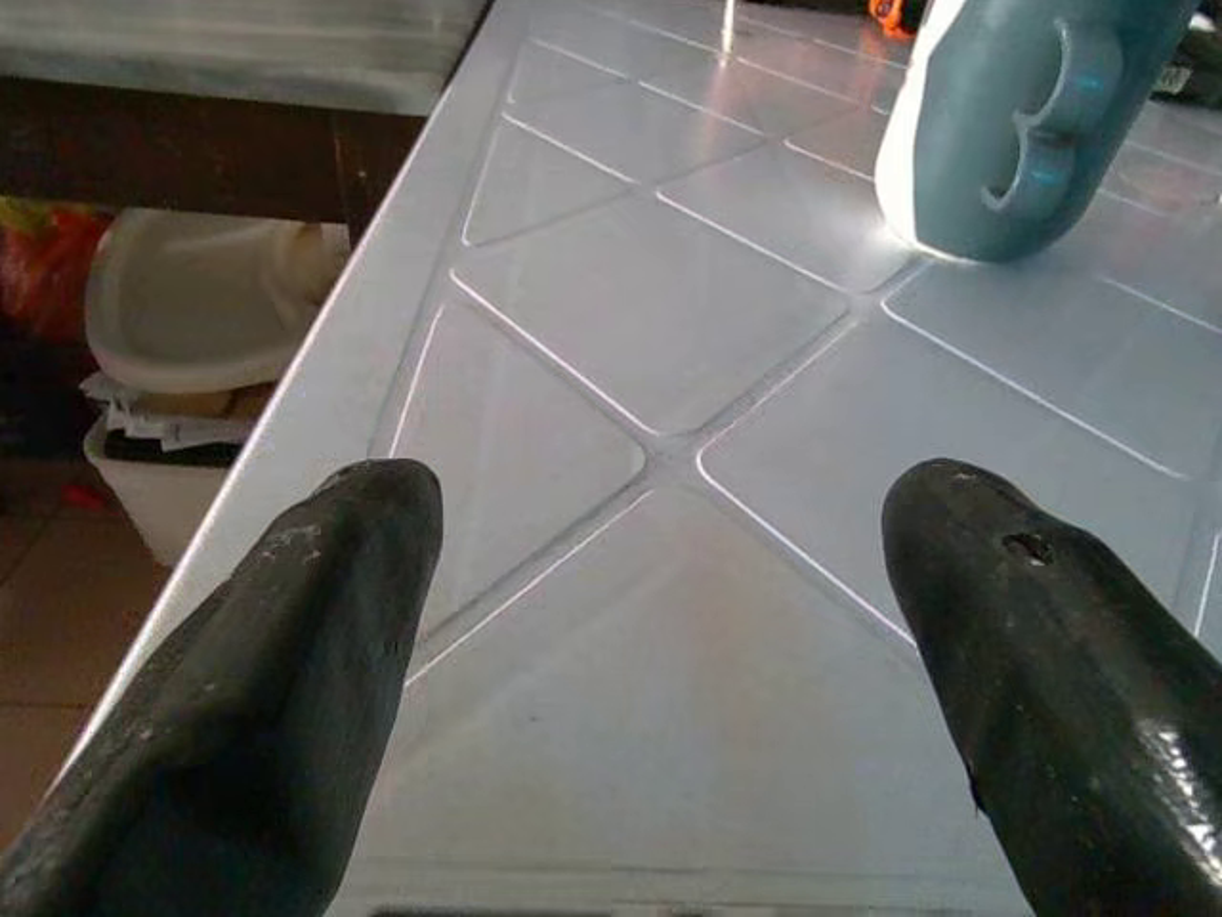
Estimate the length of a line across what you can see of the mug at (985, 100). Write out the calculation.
Physical size: about 7.1 cm
Edges: (908, 74), (1120, 147)
Size in pixels = sqrt((1120 - 908)^2 + (147 - 74)^2) = 224 px
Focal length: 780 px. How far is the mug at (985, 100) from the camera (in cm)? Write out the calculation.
Distance = focal length * physical size / size in pixels = 780 * 7.1 / 224 = 24.7 cm
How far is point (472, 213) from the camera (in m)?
0.271
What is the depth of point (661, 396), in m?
0.197
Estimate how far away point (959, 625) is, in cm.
7.9
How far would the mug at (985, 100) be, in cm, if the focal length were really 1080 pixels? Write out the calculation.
Distance = focal length * physical size / size in pixels = 1080 * 7.1 / 224 = 34.2 cm
